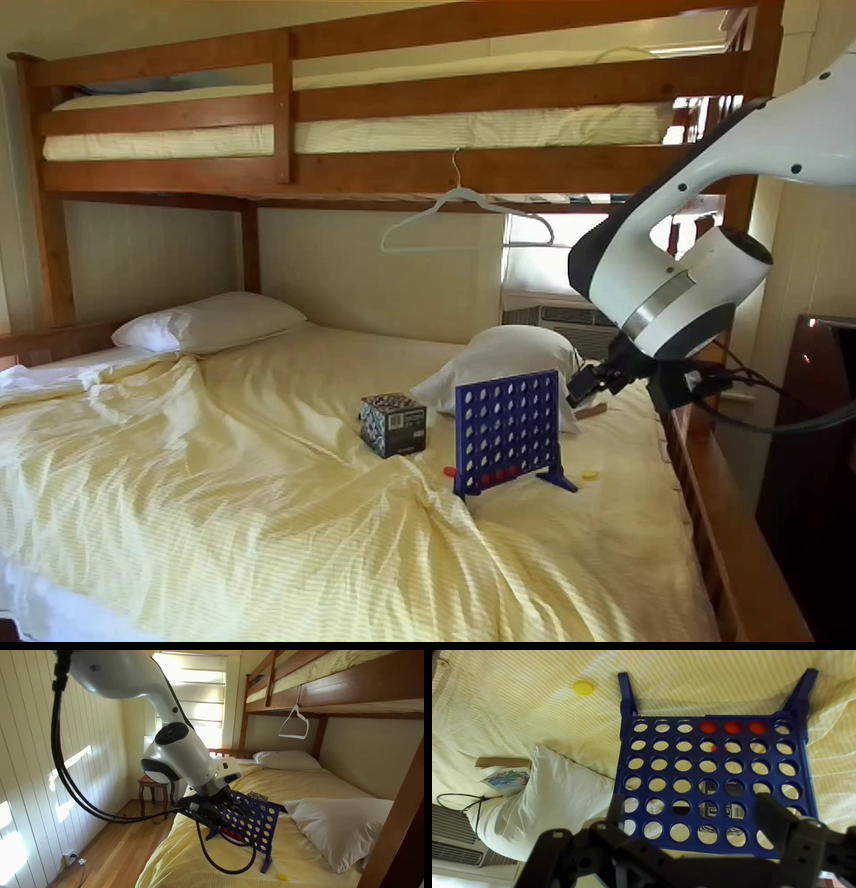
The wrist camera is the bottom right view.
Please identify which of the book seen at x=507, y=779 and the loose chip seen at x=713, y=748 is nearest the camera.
The loose chip is closer to the camera.
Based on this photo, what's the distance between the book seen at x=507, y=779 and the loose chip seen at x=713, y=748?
590 millimetres or so.
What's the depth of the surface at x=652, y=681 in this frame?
Somewhere near 369 millimetres.
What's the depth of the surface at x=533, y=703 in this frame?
437 millimetres from the camera.
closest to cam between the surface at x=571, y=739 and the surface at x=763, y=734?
That's the surface at x=763, y=734.
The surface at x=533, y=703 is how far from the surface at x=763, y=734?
I'd say 387 millimetres.
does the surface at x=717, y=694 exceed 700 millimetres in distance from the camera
nope
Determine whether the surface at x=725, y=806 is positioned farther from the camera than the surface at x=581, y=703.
nope
